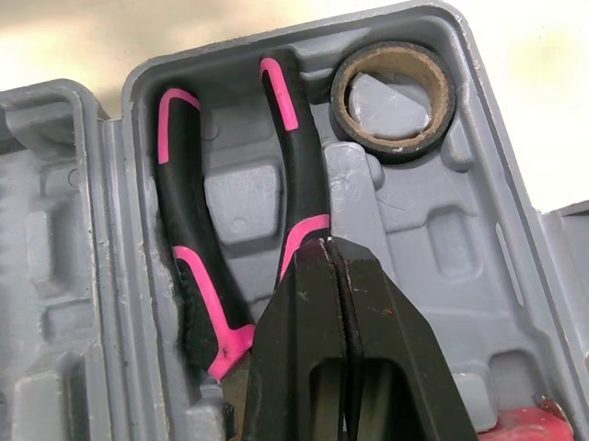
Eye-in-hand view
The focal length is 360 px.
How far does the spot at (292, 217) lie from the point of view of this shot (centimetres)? About 10.9 cm
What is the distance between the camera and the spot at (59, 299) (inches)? About 4.8 in
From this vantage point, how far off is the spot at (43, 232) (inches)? About 4.9 in
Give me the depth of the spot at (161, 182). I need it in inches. About 4.6 in
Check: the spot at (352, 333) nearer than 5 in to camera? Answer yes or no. Yes
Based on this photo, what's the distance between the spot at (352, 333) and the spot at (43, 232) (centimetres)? About 11.8 cm
